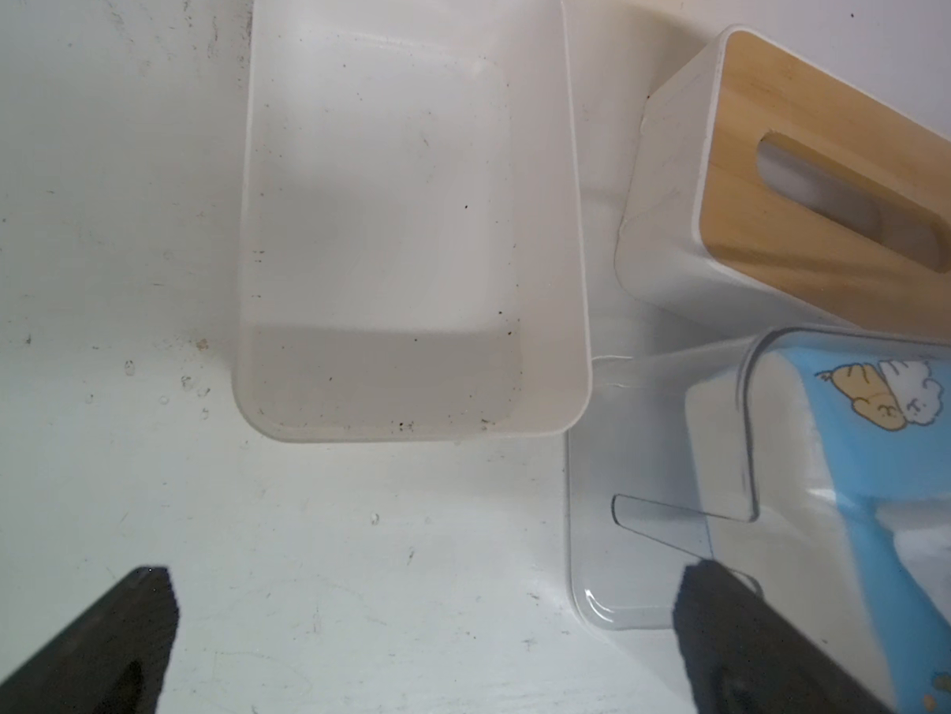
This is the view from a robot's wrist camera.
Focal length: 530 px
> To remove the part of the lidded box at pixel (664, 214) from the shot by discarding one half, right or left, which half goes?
right
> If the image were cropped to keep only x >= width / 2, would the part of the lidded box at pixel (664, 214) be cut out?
no
